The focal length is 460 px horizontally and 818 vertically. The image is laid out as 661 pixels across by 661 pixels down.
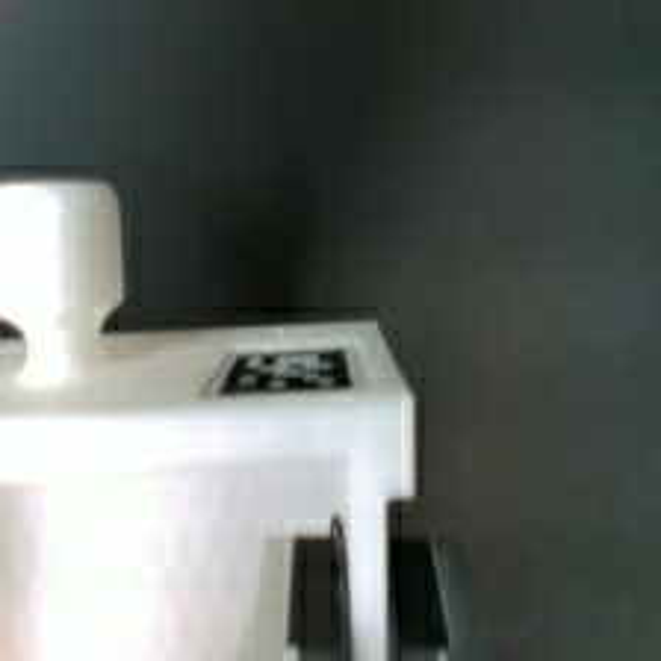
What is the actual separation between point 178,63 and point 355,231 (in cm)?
5.2

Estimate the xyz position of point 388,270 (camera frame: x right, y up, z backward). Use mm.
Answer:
(15, 9, -133)

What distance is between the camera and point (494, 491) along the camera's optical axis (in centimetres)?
15.0

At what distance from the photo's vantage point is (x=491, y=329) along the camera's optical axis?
140 millimetres

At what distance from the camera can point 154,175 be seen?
0.123 m

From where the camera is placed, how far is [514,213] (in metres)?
0.134

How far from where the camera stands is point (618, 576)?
161mm

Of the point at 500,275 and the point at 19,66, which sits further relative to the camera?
the point at 500,275

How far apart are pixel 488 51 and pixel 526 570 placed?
0.314 feet

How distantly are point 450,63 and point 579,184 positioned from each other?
4.4 centimetres

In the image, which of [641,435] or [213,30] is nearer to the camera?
[213,30]

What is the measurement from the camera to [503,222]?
13.4 centimetres

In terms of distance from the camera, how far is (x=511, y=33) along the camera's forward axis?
124 mm

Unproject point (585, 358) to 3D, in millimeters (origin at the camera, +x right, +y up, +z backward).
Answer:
(77, -6, -144)

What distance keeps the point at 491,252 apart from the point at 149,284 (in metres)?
0.097

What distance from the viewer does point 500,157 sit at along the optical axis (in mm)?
130

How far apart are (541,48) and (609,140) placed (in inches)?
1.03

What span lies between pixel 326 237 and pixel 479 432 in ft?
0.196

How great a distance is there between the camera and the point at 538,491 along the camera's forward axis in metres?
0.151

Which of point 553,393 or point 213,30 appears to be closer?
point 213,30

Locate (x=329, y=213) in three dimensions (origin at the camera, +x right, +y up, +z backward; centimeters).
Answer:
(-0.2, 1.7, -12.9)
